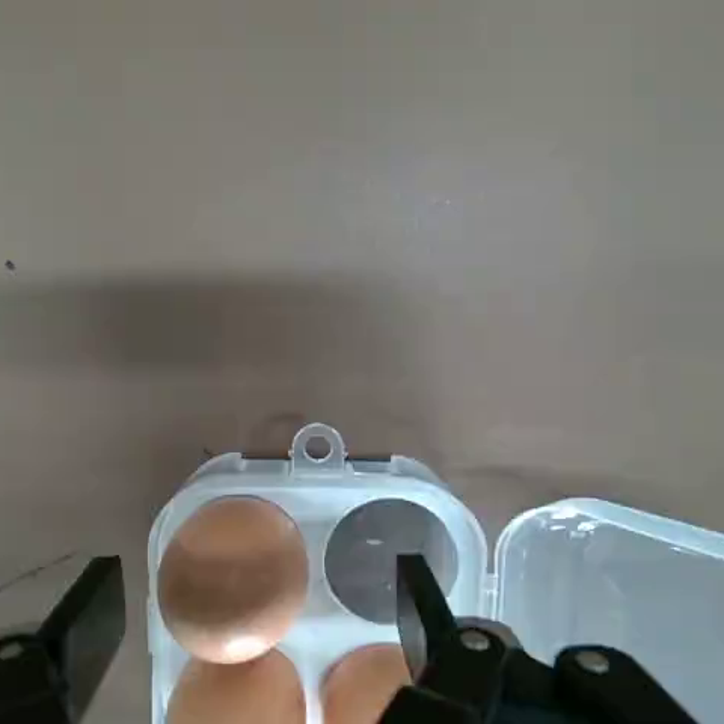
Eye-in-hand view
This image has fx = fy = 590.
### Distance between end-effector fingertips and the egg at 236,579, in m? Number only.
0.008

